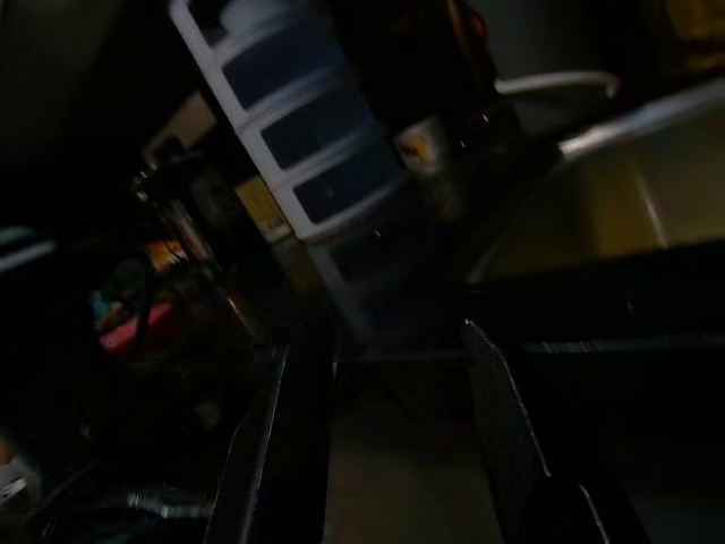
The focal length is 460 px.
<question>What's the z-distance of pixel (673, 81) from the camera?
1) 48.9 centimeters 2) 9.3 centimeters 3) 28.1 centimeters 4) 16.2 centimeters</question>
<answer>1</answer>
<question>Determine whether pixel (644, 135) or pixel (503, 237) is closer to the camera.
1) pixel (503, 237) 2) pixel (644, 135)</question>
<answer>1</answer>
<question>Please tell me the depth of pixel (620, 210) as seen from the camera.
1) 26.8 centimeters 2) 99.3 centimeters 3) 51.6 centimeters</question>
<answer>3</answer>
